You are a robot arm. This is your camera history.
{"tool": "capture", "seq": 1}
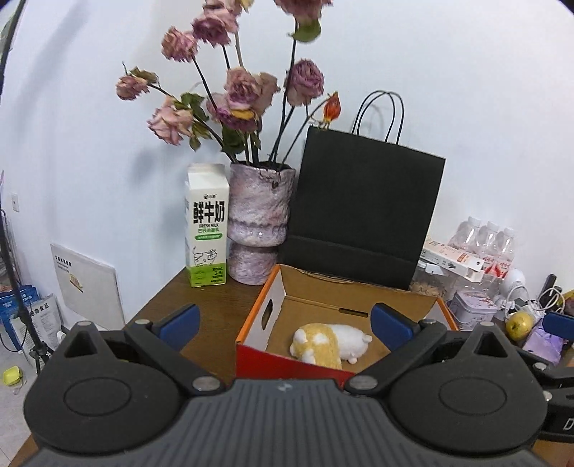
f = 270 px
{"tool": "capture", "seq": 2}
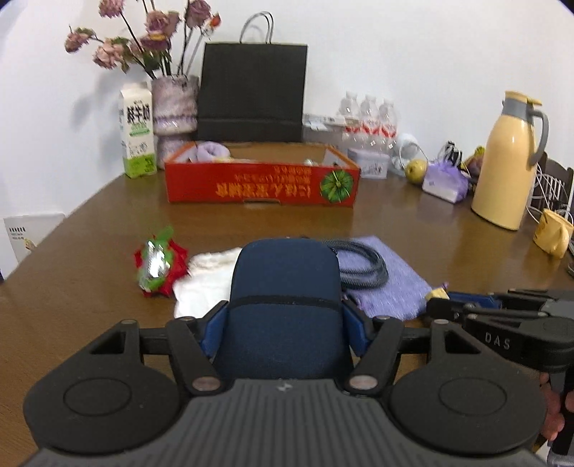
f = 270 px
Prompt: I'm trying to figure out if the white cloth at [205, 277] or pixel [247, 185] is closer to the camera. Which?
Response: the white cloth at [205, 277]

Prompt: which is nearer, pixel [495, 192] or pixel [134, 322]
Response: pixel [134, 322]

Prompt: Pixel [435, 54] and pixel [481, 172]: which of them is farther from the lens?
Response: pixel [435, 54]

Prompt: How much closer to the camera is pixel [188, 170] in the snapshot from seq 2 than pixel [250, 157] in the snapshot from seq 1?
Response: 4.0 inches

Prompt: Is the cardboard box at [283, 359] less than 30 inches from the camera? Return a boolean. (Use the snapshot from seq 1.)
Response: true

